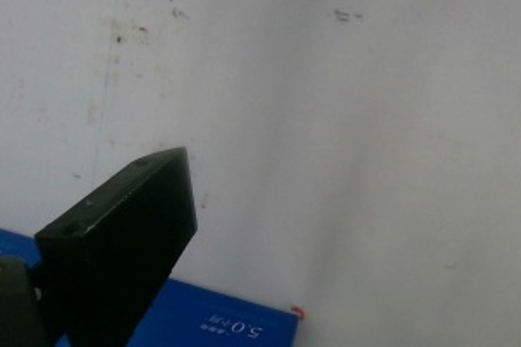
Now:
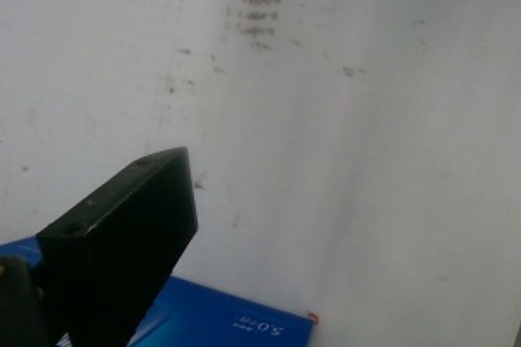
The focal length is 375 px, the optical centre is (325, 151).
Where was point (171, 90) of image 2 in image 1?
[118, 38]
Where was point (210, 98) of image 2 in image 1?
[168, 50]
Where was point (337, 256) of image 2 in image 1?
[326, 242]
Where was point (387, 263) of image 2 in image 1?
[385, 250]
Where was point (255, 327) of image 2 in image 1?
[228, 328]
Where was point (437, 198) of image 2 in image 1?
[446, 173]
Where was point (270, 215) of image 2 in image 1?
[246, 194]
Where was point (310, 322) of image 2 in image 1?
[294, 317]
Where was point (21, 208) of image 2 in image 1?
out of view
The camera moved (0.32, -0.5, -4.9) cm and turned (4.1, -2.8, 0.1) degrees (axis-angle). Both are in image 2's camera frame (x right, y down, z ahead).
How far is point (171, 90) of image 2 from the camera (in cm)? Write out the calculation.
Match in image 1: (118, 38)
Lens distortion: small
Without the rotation = (118, 38) rotated by (-4.1, 2.8, -0.1) degrees = (145, 69)
Disparity in x = 145 − 171 = -26 px
Pixels from centre = 145 − 325 = -180 px
Depth = (focal length × move right − pixels from centre × move ahead) / disparity = (375 × 0.32 − (-180) × (-4.9)) / (-26) = (120 − 882) / (-26) = -762 / (-26) = 29.3 cm
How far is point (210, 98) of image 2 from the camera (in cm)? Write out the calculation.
Match in image 1: (168, 50)
Lens distortion: small
Without the rotation = (168, 50) rotated by (-4.1, 2.8, -0.1) degrees = (191, 80)
Disparity in x = 191 − 210 = -19 px
Pixels from centre = 191 − 325 = -134 px
Depth = (focal length × move right − pixels from centre × move ahead) / disparity = (375 × 0.32 − (-134) × (-4.9)) / (-19) = (120 − 656.6) / (-19) = -536.6 / (-19) = 28.2 cm
